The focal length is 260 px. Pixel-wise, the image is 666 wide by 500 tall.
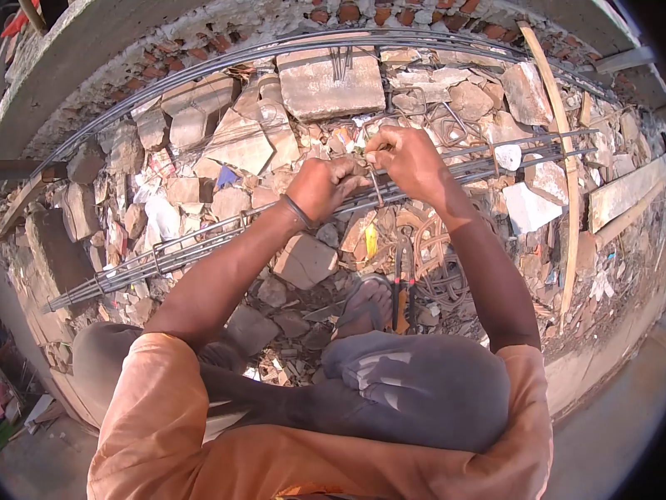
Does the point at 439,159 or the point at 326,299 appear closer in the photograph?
the point at 439,159

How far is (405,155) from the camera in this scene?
0.274 m

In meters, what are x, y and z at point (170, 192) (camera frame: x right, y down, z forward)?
(-0.368, -0.130, 0.485)

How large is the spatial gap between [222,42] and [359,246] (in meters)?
0.531

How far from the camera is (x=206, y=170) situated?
0.498m

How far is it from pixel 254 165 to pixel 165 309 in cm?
34.4

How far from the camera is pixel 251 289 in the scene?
1.824ft

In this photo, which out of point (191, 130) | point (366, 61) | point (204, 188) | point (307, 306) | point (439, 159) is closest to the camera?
point (439, 159)

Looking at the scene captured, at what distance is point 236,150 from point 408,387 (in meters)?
0.505

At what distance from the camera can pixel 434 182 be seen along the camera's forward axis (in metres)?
0.265

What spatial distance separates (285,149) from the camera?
475mm

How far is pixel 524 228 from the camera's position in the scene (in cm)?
44.7

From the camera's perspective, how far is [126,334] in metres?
0.239

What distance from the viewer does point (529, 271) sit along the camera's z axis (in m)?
0.525

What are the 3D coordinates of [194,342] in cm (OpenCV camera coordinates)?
(-15.6, 10.8, 24.8)

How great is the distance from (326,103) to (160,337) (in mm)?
442

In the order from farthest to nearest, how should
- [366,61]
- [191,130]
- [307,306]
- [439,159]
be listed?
[307,306]
[191,130]
[366,61]
[439,159]

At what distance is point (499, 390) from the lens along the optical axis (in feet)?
0.488

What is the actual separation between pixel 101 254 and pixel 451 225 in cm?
91.8

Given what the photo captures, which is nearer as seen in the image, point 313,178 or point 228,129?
point 313,178

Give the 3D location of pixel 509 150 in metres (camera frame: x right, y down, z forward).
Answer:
(0.283, -0.153, 0.311)

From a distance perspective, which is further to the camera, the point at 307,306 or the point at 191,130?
the point at 307,306

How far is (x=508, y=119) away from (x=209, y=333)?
27.23 inches
